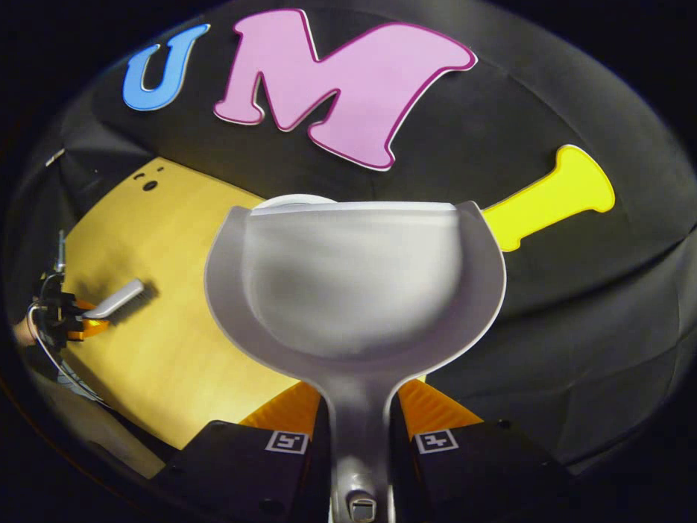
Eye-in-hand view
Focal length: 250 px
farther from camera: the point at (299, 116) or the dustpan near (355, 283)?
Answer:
point at (299, 116)
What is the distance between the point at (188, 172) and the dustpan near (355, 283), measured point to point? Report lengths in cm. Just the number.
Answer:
71.6
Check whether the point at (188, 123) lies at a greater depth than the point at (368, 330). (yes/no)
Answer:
yes
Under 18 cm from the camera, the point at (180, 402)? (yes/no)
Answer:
no
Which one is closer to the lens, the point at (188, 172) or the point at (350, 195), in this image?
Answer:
point at (350, 195)
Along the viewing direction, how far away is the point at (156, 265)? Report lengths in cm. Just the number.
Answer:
42.7
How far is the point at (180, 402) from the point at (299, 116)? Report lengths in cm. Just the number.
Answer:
60.8
